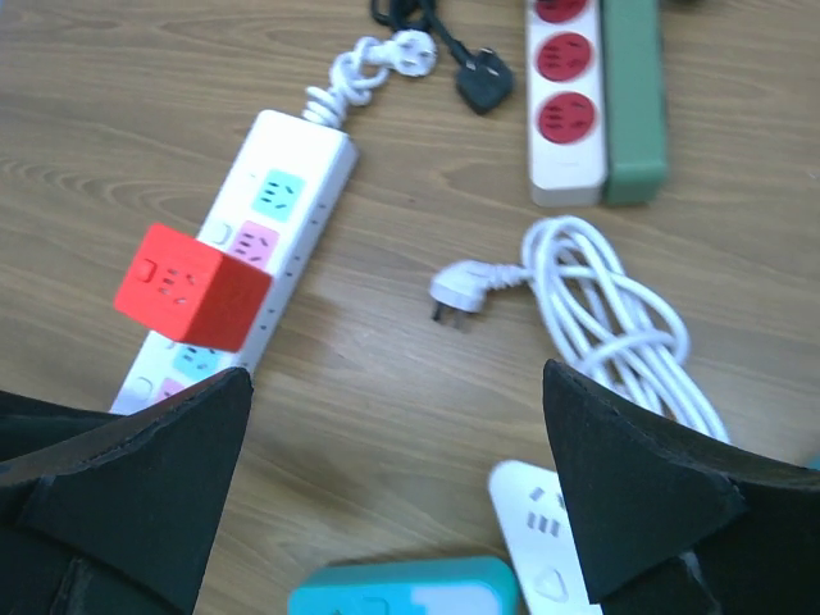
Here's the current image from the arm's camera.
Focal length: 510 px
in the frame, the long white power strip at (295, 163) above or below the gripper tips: above
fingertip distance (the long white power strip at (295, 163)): 26.0 cm
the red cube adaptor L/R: left
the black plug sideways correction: right: 5.7 cm
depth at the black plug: 35.2 cm
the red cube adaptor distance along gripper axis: 11.7 cm
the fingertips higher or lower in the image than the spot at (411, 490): higher
